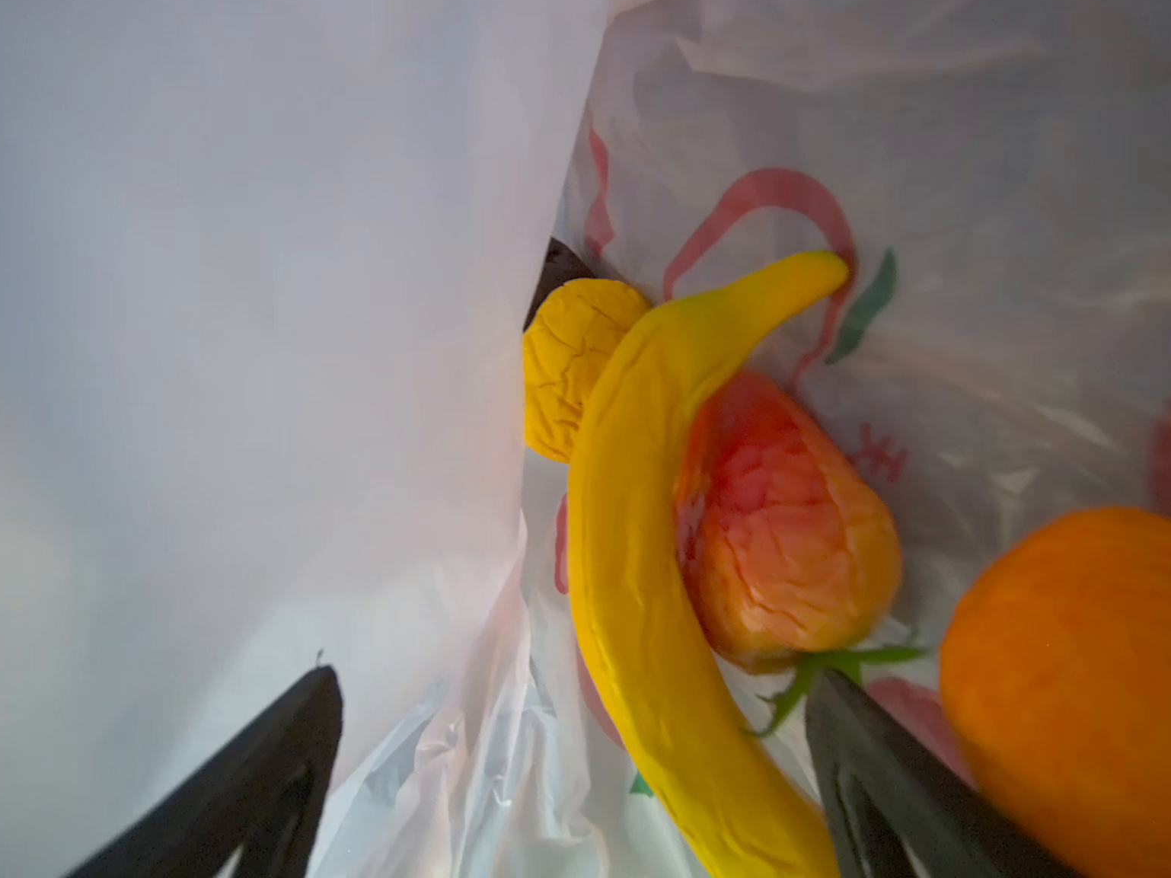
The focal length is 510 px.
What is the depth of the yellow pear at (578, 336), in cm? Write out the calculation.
Real size ≈ 6.1 cm
Edge pixels: (525, 438), (609, 279)
Size in the image = √((609 − 525)² + (438 − 279)²) = 180 px
Depth = focal length × real size / size in the image = 510 × 6.1 / 180 = 17.3 cm
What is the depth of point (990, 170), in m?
0.10
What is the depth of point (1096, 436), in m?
0.09
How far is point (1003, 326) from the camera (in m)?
0.10
